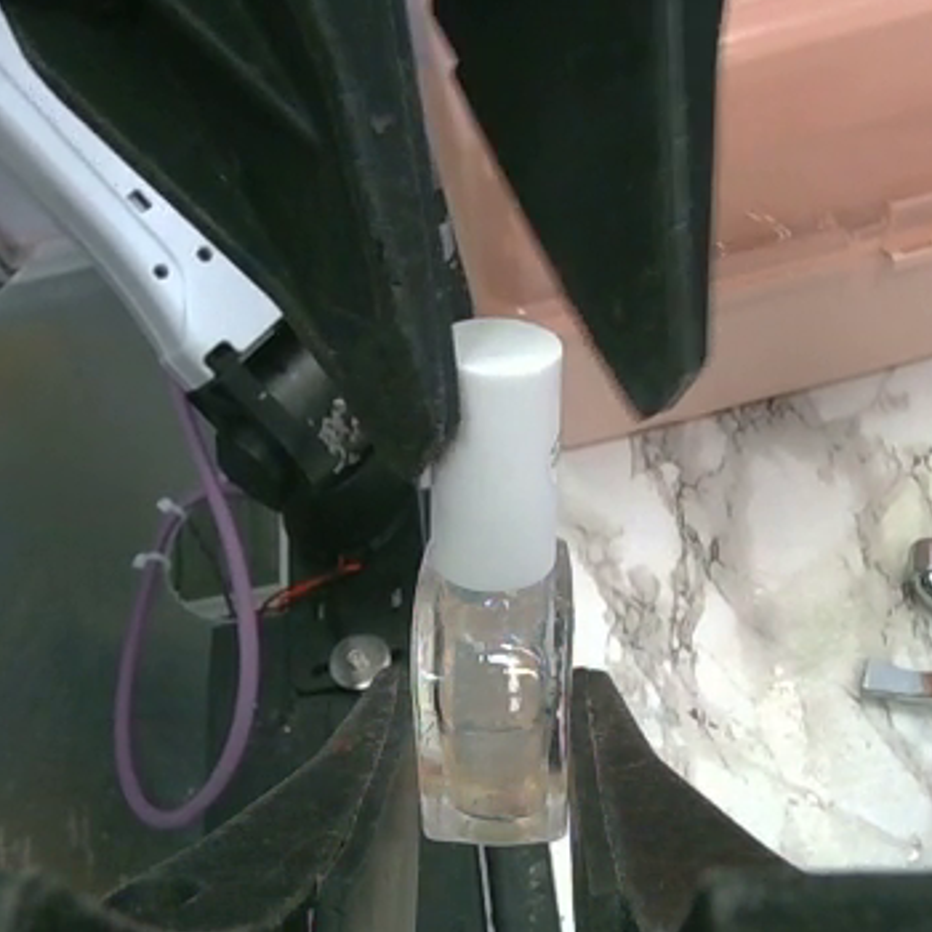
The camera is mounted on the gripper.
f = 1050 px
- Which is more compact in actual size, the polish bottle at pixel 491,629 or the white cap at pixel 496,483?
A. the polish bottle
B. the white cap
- B.
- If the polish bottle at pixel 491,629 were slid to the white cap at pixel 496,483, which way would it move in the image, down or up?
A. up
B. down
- A.
